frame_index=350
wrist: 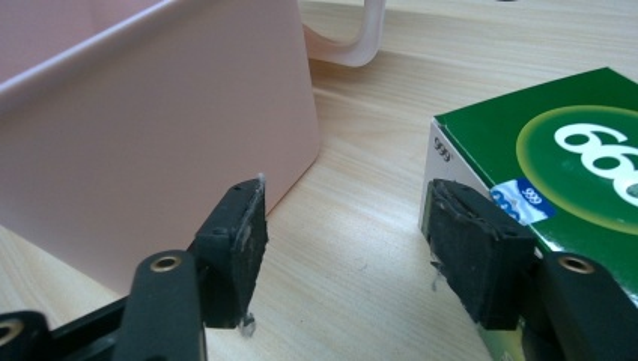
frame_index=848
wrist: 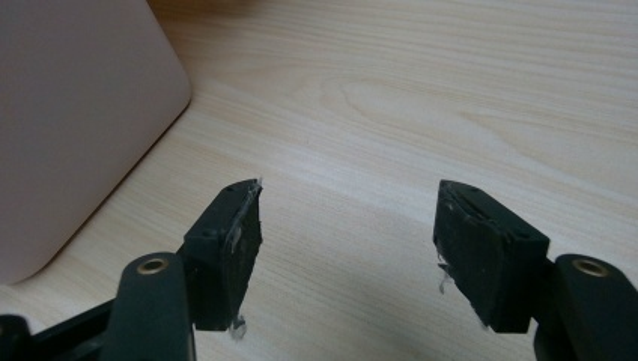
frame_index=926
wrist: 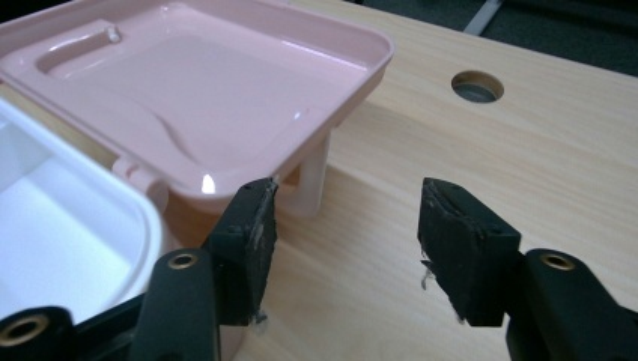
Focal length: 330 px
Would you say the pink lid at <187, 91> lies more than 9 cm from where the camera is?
yes

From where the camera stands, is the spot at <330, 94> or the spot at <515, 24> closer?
Looking at the spot at <330, 94> and the spot at <515, 24>, the camera sits closer to the spot at <330, 94>.

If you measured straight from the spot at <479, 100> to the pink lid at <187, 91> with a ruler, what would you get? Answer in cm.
From the spot at <479, 100> to the pink lid at <187, 91> it is 26.4 cm.

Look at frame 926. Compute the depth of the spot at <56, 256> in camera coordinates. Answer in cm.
The spot at <56, 256> is at a depth of 22.6 cm.

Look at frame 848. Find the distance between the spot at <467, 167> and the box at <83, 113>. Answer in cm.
Taking depth into account, the spot at <467, 167> and the box at <83, 113> are 18.2 cm apart.

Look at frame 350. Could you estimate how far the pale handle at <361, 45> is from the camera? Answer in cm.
The estimated depth of the pale handle at <361, 45> from the camera is 24.7 cm.

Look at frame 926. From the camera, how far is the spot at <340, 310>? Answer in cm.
The spot at <340, 310> sits 21.0 cm from the camera.

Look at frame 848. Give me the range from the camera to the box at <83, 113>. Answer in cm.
Seen from the camera, the box at <83, 113> lies at a depth of 14.9 cm.

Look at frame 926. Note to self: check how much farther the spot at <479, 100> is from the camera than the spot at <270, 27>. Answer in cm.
How much farther the spot at <479, 100> is than the spot at <270, 27> from the camera: 7.8 cm.

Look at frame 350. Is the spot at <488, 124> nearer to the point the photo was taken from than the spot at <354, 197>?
yes

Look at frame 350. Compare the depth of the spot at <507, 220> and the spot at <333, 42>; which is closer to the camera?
Looking at the spot at <507, 220> and the spot at <333, 42>, what sits nearer the lens is the spot at <507, 220>.

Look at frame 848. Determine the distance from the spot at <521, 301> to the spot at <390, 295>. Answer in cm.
The 3D distance between the spot at <521, 301> and the spot at <390, 295> comes to 6.8 cm.

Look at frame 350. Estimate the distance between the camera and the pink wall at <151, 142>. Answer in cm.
The pink wall at <151, 142> sits 11.9 cm from the camera.

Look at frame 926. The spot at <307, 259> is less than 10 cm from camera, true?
no

